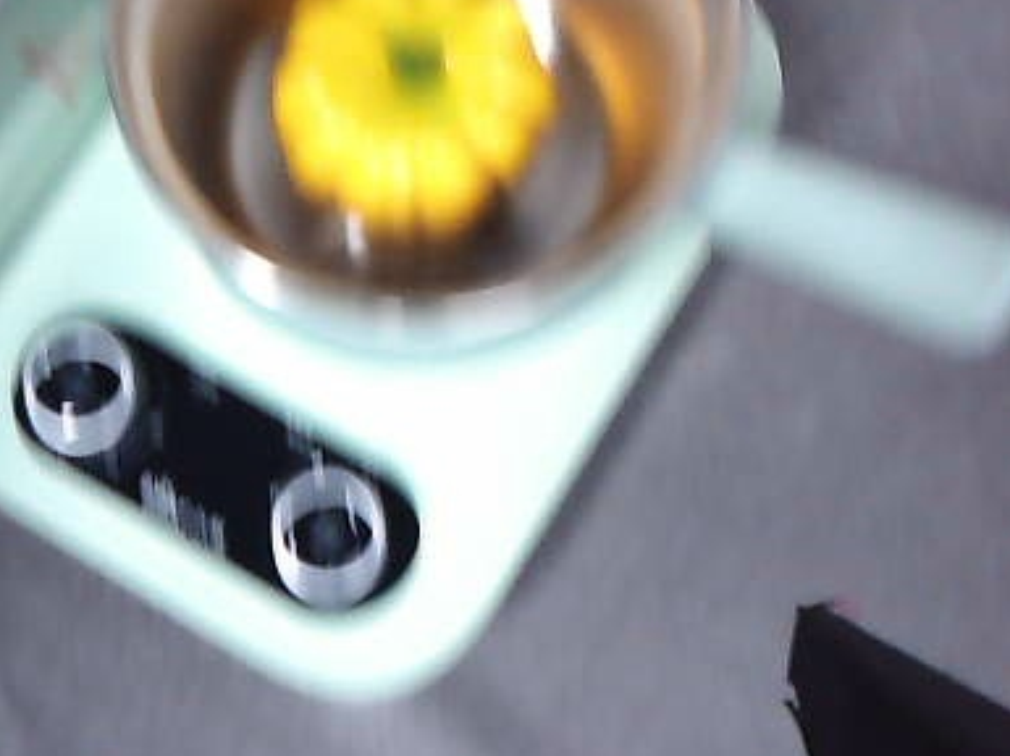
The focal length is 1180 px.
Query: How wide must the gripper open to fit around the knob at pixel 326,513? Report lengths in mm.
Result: The estimated width of the knob at pixel 326,513 is 33 millimetres.
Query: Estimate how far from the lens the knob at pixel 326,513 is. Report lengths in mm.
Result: Seen from the camera, the knob at pixel 326,513 lies at a depth of 337 millimetres.
